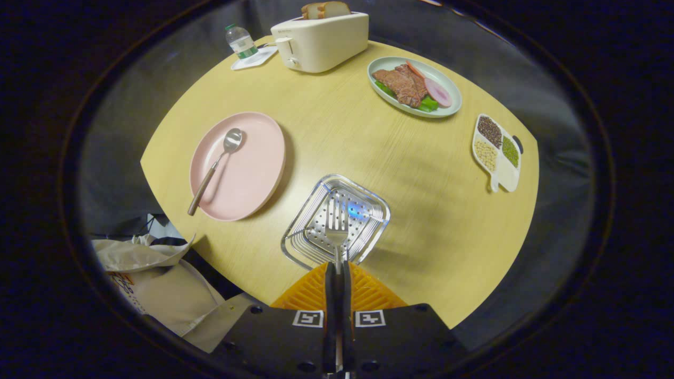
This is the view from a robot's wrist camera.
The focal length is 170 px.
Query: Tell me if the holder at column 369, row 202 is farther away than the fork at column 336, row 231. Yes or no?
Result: Yes.
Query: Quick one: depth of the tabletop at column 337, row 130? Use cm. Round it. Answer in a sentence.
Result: The camera sees the tabletop at column 337, row 130 at a depth of 27 centimetres.
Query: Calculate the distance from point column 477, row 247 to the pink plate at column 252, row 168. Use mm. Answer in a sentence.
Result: Measured in 3D, the distance from point column 477, row 247 to the pink plate at column 252, row 168 is 425 millimetres.
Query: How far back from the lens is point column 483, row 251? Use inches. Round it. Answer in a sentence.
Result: Point column 483, row 251 appears at a camera distance of 8 inches.
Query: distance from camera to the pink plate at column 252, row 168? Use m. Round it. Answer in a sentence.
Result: The camera sees the pink plate at column 252, row 168 at a depth of 0.27 metres.
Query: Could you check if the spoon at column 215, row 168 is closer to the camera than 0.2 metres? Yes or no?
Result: No.
